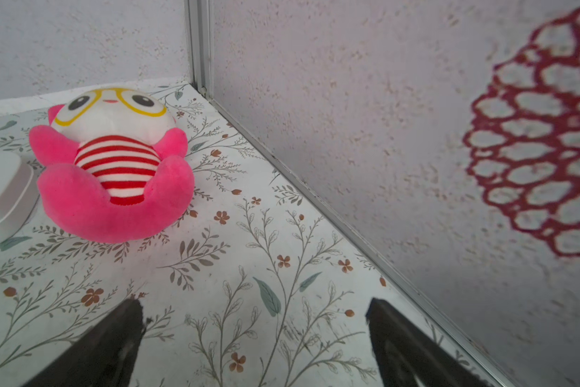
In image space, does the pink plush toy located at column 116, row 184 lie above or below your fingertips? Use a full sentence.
The pink plush toy located at column 116, row 184 appears above the fingertips in the picture.

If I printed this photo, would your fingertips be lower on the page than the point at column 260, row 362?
No.

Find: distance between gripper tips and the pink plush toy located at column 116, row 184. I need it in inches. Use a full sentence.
Distance from the claw tips to the pink plush toy located at column 116, row 184 is estimated at 6.3 in.

